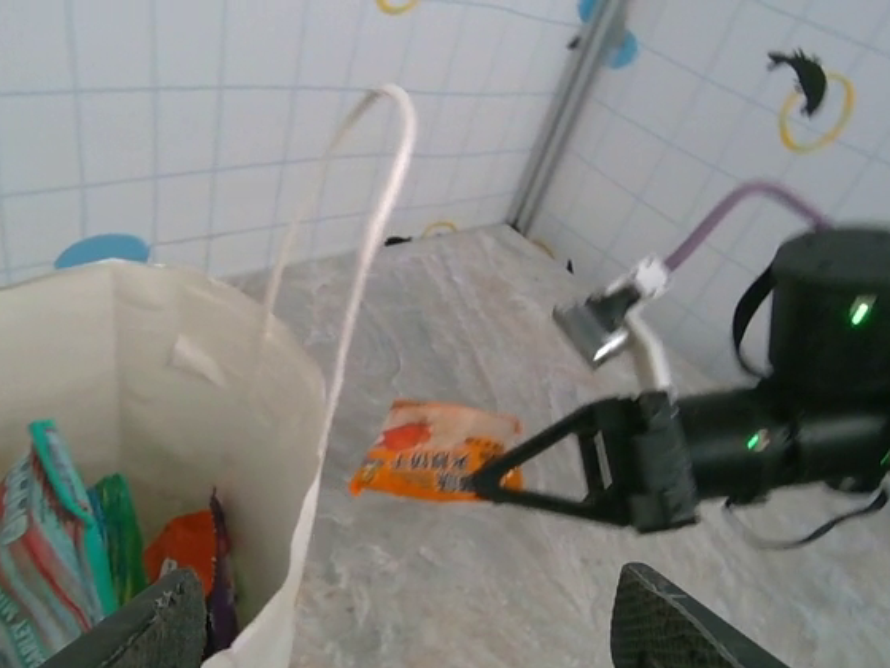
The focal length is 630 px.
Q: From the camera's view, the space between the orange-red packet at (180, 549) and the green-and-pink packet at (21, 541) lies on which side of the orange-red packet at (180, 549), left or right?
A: left
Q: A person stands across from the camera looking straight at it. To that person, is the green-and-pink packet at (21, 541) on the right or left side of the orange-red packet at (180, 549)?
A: right
